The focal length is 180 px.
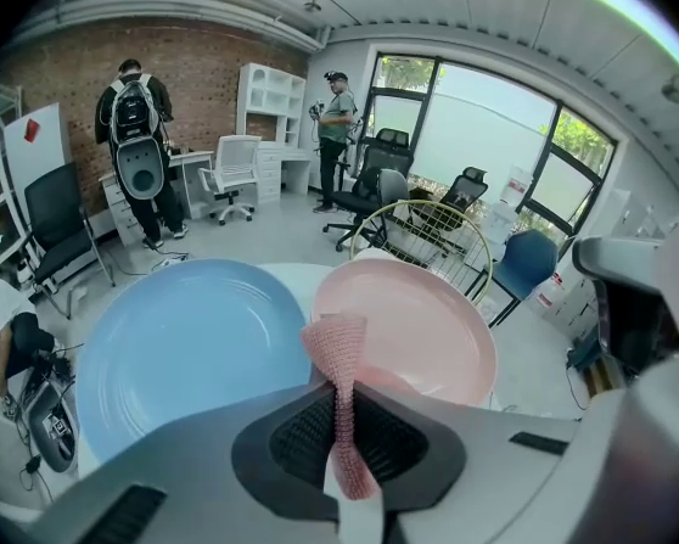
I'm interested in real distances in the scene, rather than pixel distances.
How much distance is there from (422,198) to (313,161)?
185.6 cm

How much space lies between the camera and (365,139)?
8.675 ft

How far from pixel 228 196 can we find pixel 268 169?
66.0cm

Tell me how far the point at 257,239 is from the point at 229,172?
0.737 m

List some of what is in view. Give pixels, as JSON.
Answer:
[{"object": "cloth", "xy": [341, 366]}]

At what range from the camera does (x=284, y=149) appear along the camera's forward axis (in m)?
2.271

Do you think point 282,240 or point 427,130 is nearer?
point 282,240

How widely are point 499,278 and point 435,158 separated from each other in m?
2.058

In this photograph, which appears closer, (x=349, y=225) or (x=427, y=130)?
(x=349, y=225)

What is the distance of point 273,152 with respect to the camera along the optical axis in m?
2.163

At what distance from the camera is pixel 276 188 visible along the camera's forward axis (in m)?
2.495

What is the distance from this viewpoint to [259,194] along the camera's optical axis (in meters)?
2.307

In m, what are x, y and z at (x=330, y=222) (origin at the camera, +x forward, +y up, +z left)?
(2.244, 0.616, 0.112)

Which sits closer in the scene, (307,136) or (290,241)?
(290,241)

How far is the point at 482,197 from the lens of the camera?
2109mm

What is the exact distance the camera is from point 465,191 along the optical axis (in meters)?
1.856

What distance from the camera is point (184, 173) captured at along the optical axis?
5.031 ft

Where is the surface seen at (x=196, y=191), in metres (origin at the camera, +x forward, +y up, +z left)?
(1.785, 0.980, 1.665)
